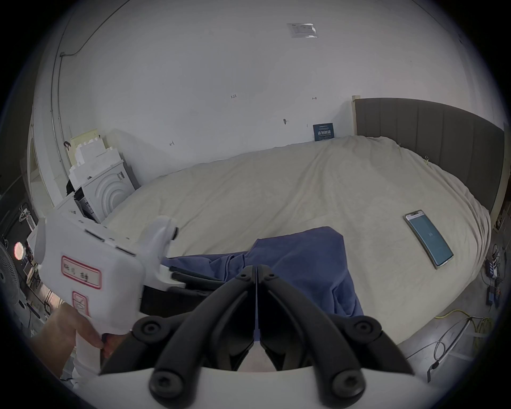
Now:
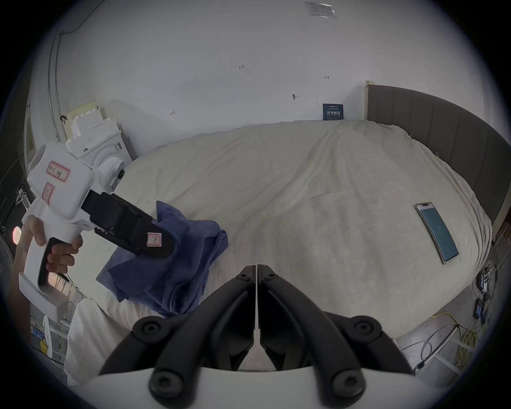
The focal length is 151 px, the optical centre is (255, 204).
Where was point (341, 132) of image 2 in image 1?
[331, 152]
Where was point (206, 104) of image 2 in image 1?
[203, 134]
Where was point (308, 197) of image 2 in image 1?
[297, 223]
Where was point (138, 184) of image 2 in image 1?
[142, 214]
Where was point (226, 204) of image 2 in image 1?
[223, 234]
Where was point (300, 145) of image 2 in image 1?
[291, 171]
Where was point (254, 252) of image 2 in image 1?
hidden
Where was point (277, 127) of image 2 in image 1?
[270, 153]
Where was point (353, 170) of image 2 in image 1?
[340, 191]
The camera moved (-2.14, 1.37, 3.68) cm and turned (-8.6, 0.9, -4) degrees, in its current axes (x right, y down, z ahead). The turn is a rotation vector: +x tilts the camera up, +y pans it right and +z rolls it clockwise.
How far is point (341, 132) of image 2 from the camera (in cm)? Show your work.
Match in image 1: (331, 152)
Lens distortion: too large to triangulate
Depth by eye ≈ 58.4 cm
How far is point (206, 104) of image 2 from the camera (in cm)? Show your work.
Match in image 1: (203, 134)
Lens distortion: too large to triangulate
Depth by eye ≈ 96.6 cm
